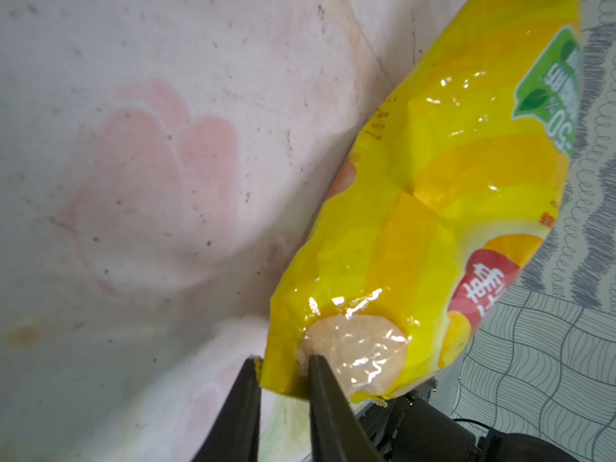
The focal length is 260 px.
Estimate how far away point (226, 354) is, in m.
0.11
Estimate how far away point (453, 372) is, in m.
0.42
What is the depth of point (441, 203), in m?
0.11
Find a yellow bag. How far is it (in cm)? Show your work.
Location: (419, 246)
Endpoints: (349, 155), (533, 254)
Size in pixels = √((533 - 349)² + (254 - 155)²) = 209 px
Physical size ≈ 9.3 cm
Depth = focal length · physical size / size in pixels = 260 · 9.3 / 209 = 11.6 cm
